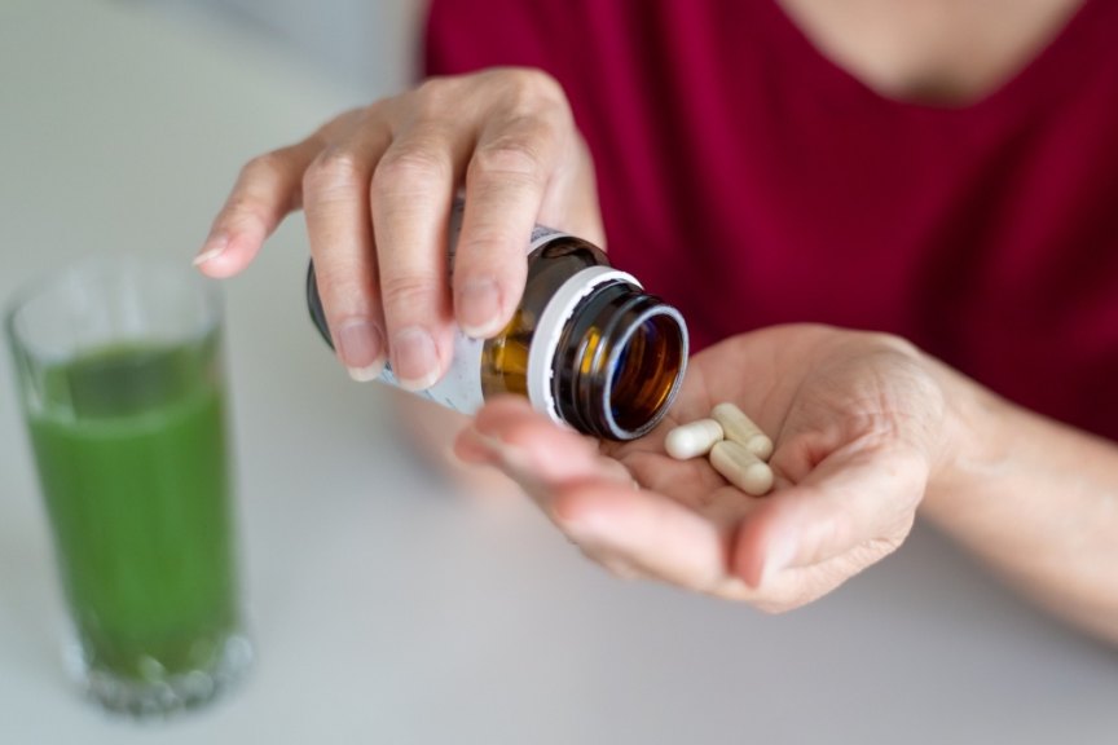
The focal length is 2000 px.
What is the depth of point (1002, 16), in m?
0.729
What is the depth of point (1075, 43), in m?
0.700
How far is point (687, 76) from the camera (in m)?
0.744
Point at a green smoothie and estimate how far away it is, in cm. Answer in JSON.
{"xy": [140, 506], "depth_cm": 56.2}
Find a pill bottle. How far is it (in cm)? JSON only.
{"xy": [568, 343], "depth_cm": 49.6}
